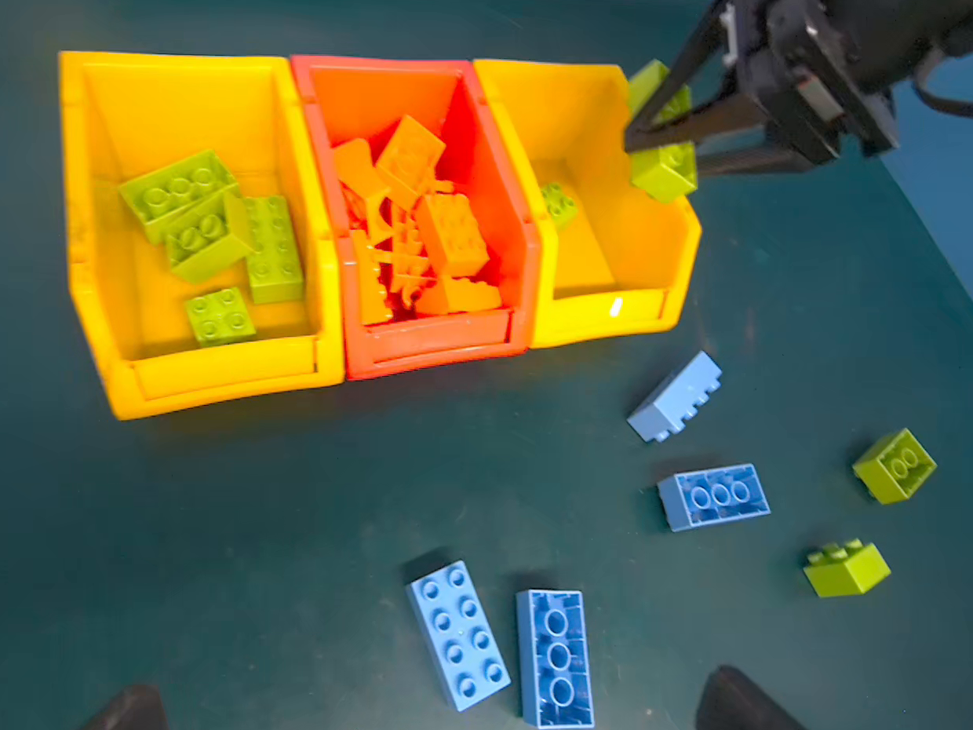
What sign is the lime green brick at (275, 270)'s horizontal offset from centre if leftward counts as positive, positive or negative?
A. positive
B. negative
A. positive
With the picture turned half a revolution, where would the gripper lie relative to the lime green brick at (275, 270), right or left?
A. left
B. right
A. left
